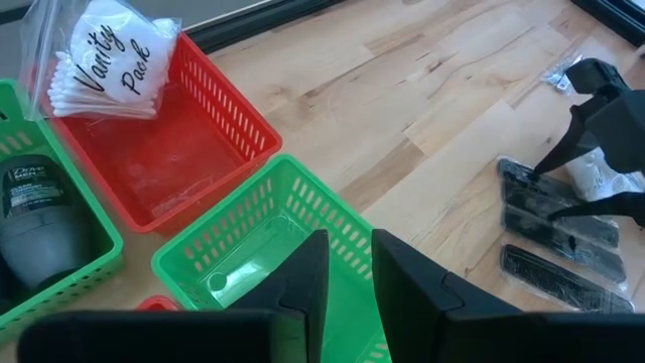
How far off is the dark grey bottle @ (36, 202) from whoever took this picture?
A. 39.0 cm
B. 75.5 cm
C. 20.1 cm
C
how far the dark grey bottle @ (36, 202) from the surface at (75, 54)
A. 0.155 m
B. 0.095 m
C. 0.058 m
B
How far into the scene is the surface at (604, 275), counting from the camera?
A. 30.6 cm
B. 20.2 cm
A
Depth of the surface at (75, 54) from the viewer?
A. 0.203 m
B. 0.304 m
A
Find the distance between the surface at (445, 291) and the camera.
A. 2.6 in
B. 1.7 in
A
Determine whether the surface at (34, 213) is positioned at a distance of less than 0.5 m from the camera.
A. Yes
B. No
A
